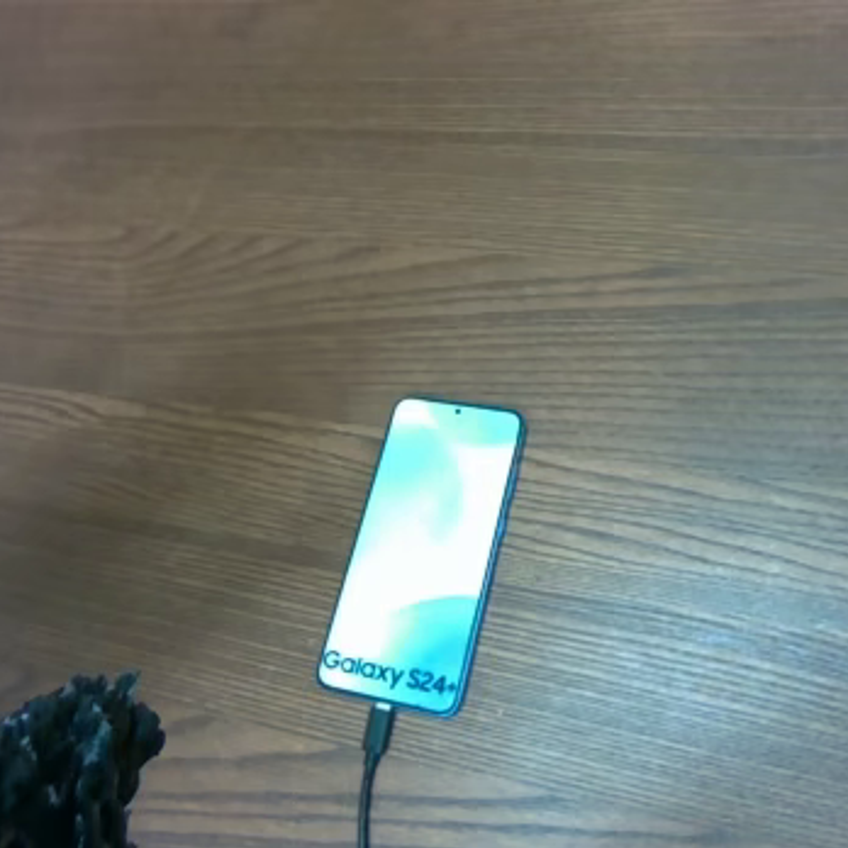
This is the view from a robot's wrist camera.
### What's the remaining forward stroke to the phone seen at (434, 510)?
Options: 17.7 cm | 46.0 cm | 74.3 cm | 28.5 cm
28.5 cm

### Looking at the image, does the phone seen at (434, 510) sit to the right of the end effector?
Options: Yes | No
No

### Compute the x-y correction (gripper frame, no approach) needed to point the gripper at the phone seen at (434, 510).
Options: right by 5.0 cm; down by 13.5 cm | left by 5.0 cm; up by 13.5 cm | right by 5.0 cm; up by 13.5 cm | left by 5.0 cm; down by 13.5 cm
left by 5.0 cm; down by 13.5 cm

